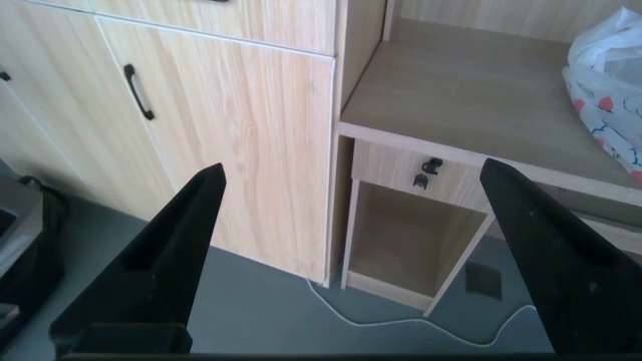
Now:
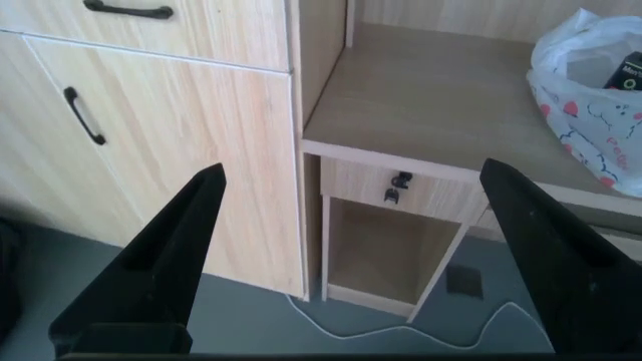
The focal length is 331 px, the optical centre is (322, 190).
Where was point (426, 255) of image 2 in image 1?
[448, 249]
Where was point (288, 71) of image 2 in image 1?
[332, 55]
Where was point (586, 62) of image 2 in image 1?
[625, 61]
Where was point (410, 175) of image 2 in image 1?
[441, 162]
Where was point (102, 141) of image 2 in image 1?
[151, 117]
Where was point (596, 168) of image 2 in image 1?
[627, 162]
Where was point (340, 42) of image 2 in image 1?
[377, 36]
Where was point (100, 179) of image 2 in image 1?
[144, 154]
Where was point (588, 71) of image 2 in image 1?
[627, 70]
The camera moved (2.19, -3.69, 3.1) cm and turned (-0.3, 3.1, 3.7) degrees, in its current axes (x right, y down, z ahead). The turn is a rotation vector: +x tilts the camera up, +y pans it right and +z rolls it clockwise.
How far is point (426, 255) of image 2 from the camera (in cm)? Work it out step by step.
In image 1: (448, 249)
Lens distortion: small
Without the rotation = (448, 249) rotated by (0.3, -3.1, -3.7) degrees = (431, 239)
Disparity in y = 239 - 255 = -16 px
Pixels from centre = 239 - 190 = 49 px
Depth = (focal length · move down - pixels from centre · move ahead) / disparity = (331 · (-3.69) - 49 · 3.1) / (-16) = (-1221.39 - 151.9) / (-16) = -1373.29 / (-16) = 85.8 cm
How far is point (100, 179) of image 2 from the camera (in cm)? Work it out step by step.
In image 1: (144, 154)
Lens distortion: small
Without the rotation = (144, 154) rotated by (0.3, -3.1, -3.7) degrees = (118, 164)
Disparity in x = 118 - 100 = 18 px
Pixels from centre = 118 - 322 = -204 px
Depth = (focal length · move right - pixels from centre · move ahead) / disparity = (331 · 2.19 - (-204) · 3.1) / 18 = (724.89 - (-632.4)) / 18 = 1357.29 / 18 = 75.4 cm
